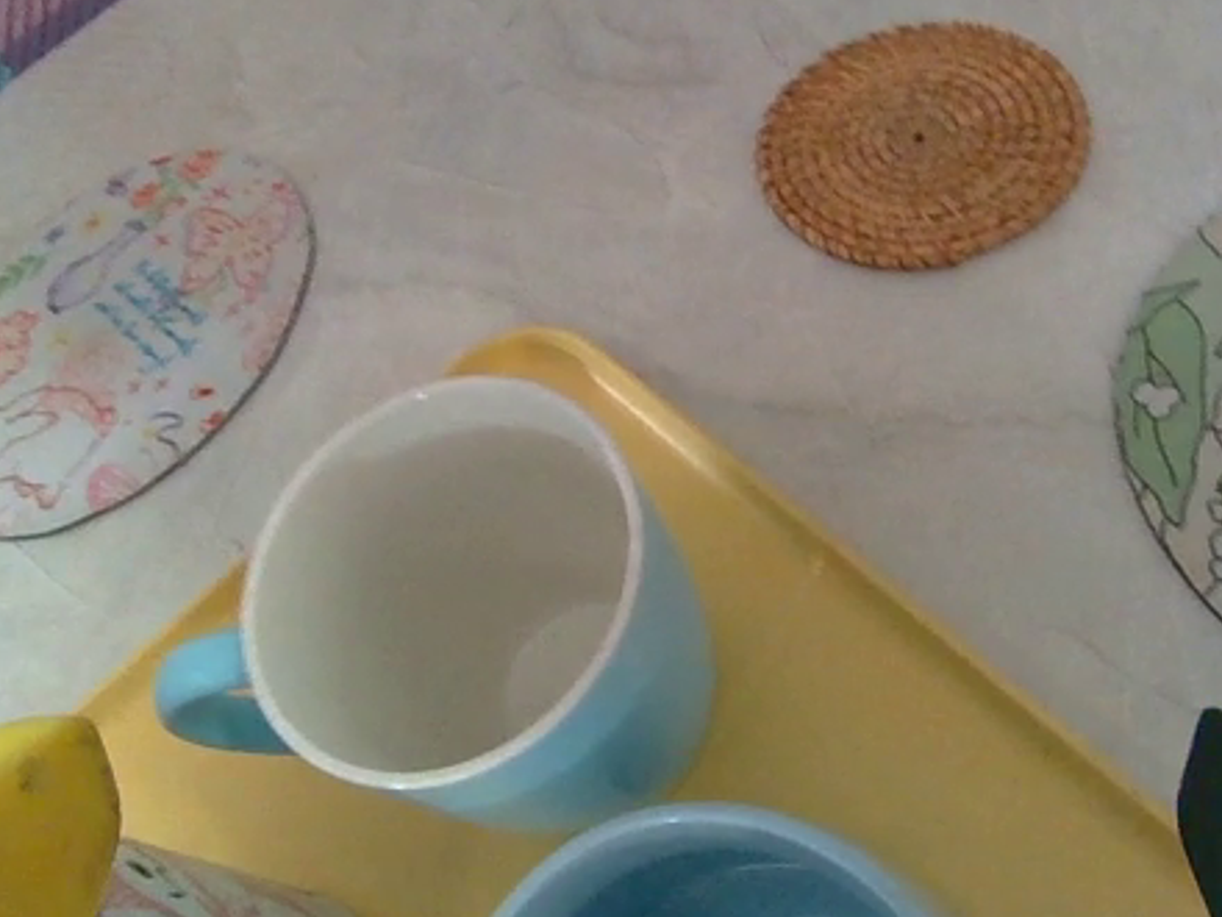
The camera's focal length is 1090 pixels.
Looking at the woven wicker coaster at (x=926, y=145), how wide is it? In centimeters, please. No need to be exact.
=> Around 11cm across.
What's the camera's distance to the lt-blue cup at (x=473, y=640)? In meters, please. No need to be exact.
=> That's 0.28m.
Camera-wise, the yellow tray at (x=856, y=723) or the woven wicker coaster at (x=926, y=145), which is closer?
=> The nearer one is the yellow tray.
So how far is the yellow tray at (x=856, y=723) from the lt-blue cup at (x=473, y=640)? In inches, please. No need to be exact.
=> Around 4in.
